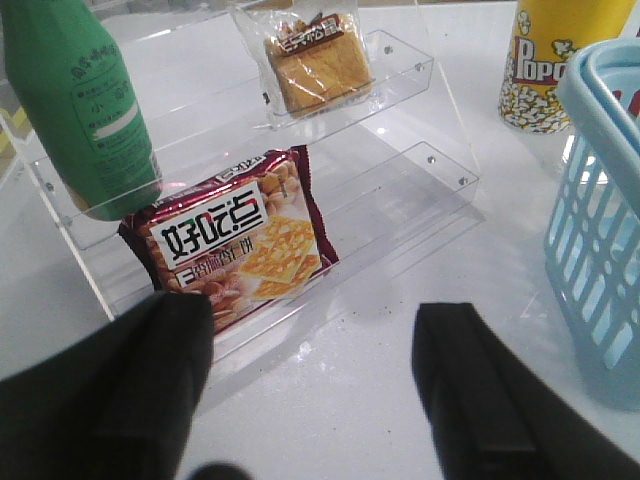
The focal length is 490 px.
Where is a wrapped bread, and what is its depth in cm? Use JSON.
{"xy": [314, 62], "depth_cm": 40.7}
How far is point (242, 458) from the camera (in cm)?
33.9
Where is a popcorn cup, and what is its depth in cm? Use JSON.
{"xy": [545, 60], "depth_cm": 51.2}
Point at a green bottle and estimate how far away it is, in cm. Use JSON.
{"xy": [80, 101], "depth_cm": 28.8}
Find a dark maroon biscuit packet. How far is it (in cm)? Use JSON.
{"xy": [235, 240], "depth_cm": 35.6}
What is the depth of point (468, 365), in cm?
8.9
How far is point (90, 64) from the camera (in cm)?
28.2
